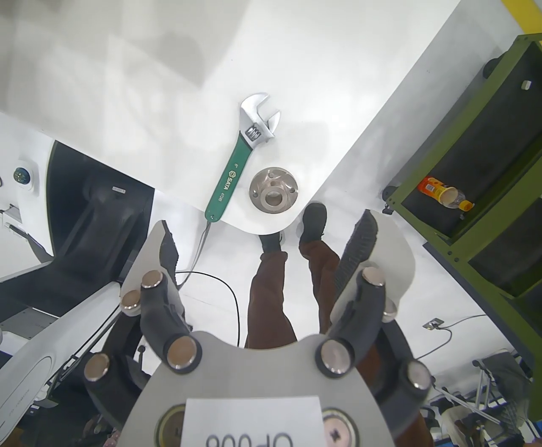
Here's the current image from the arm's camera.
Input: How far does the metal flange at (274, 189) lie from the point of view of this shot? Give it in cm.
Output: 22.7cm
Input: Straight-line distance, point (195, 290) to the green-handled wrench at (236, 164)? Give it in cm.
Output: 117.1cm
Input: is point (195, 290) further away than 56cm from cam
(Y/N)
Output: Y
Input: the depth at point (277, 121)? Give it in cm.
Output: 19.9cm
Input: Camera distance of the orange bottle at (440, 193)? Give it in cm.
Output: 64.9cm
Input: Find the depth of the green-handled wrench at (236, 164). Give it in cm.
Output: 22.0cm
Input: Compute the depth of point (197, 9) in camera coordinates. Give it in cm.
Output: 16.0cm
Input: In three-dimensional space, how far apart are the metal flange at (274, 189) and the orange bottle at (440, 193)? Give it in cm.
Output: 71.9cm
